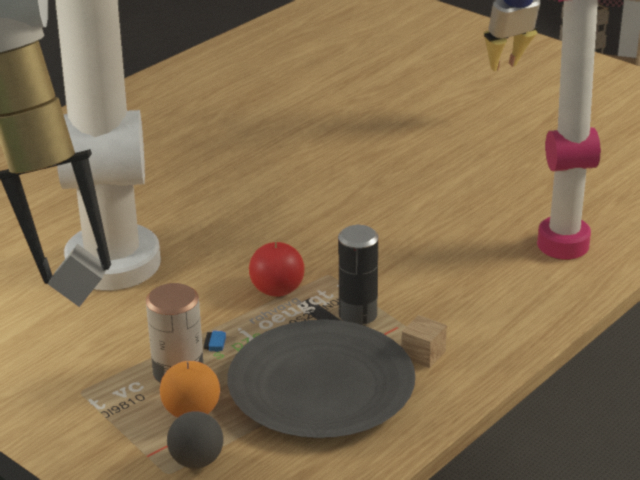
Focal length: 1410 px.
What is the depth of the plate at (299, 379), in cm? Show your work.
Physical size ≈ 23.6 cm
Opposite edges: (227, 379), (414, 379)
Size in the image = 414 - 227 = 187 px
Depth = focal length * physical size / size in the image = 1410 * 23.6 / 187 = 177.9 cm
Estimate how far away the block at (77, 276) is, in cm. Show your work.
Physical size ≈ 5.6 cm
Opposite edges: (63, 295), (93, 255)
Size in the image = sqrt((93 - 63)^2 + (295 - 255)^2) = 50 px
Depth = focal length * physical size / size in the image = 1410 * 5.6 / 50 = 157.9 cm
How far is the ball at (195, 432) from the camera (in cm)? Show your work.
Physical size ≈ 6.5 cm
Opposite edges: (195, 412), (195, 468)
Size in the image = 468 - 412 = 56 px
Depth = focal length * physical size / size in the image = 1410 * 6.5 / 56 = 163.7 cm
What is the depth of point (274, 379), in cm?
180.0
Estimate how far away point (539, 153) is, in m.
2.291
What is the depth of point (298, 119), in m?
2.399
